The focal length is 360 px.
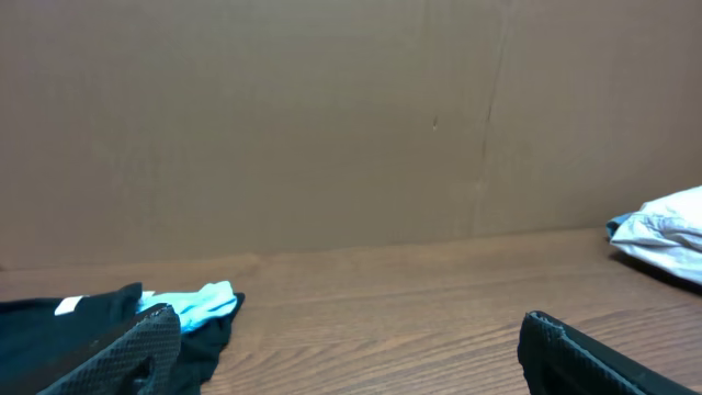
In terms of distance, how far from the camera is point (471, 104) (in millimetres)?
606

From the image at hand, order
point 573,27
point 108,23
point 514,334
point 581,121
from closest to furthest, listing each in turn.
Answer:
point 514,334 < point 108,23 < point 573,27 < point 581,121

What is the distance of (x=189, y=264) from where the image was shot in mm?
601

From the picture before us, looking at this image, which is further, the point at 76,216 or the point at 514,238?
the point at 514,238

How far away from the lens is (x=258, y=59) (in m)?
0.522

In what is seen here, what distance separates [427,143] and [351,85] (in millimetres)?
165

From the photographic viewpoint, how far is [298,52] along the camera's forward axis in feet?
1.732

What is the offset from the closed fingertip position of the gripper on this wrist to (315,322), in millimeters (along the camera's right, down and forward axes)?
(-48, 127, 368)

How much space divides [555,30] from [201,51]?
0.563 m

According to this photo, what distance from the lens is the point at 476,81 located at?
59.3cm

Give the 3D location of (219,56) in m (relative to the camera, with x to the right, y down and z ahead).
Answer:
(-0.192, -0.205, 0.511)

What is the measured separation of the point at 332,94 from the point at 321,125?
51 millimetres

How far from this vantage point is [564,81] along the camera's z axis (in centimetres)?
62.3

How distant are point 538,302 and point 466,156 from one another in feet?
0.881

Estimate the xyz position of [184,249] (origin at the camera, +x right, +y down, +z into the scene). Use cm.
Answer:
(-29.0, 8.8, 61.3)

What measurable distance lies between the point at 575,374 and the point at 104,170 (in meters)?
0.640

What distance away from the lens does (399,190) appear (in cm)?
64.2

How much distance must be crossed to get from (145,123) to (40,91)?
0.444 ft

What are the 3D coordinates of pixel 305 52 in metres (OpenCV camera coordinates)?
(-0.070, -0.218, 0.530)

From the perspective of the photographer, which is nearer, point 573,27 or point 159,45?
point 159,45

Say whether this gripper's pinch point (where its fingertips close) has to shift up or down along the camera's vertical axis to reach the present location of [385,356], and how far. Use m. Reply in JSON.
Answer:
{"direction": "down", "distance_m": 0.145}

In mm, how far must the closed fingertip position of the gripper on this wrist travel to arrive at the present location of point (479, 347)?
384

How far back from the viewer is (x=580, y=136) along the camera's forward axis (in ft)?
2.200

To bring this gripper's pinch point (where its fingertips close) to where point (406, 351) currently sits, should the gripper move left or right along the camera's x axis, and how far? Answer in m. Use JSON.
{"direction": "right", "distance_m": 0.063}

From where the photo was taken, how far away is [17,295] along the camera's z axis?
0.515m

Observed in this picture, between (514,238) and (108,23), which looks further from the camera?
(514,238)

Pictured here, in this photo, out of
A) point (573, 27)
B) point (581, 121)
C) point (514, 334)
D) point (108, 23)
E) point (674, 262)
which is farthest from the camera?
point (581, 121)
